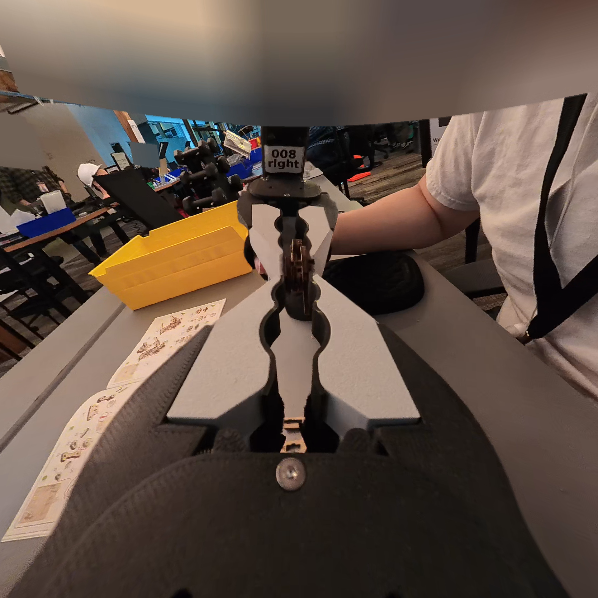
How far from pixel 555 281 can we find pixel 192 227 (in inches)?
25.90

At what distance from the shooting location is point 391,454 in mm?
57

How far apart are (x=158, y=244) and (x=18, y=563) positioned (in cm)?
58.1

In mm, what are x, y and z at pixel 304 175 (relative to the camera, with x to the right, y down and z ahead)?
(27, -616, 1254)

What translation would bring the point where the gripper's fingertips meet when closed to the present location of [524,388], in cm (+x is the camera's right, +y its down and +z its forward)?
(17.4, 8.3, 4.0)

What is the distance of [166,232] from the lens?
2.061 feet

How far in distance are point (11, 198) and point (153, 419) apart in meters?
6.836

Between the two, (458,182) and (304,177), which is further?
(304,177)

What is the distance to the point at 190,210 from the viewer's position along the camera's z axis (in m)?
1.048

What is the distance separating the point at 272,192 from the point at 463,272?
1.386ft

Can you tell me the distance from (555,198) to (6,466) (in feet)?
1.931

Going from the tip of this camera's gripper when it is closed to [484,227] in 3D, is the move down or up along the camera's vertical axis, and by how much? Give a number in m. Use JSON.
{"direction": "up", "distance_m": 0.063}

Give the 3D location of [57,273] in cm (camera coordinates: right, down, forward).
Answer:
(-195.1, -20.3, 202.9)

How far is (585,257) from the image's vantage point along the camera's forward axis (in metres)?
0.175

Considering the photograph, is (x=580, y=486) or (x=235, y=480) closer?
(x=235, y=480)

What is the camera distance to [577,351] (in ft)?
0.641

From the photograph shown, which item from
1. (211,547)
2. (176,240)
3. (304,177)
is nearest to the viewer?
(211,547)

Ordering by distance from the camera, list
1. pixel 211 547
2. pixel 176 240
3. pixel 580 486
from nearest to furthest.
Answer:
pixel 211 547 < pixel 580 486 < pixel 176 240

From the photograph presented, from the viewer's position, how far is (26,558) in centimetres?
19.8

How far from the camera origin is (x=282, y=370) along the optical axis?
0.277 metres

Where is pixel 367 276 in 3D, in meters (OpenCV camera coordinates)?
(0.092, -0.031, 0.341)

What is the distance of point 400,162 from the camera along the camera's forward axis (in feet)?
11.916

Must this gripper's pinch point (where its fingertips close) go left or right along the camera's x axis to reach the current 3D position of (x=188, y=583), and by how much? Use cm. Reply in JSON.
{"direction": "left", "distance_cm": 1.6}

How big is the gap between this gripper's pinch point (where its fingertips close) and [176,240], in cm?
59.5

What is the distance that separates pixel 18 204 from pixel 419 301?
6798 millimetres

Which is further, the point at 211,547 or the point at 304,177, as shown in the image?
the point at 304,177

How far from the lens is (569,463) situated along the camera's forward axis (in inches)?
6.00
